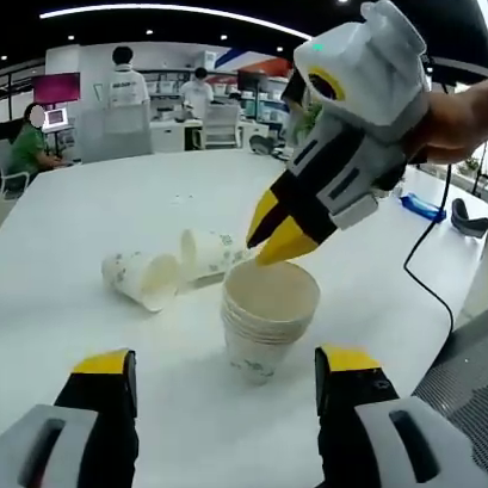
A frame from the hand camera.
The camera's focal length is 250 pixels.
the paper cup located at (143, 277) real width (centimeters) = 5.7
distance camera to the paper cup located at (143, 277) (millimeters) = 273
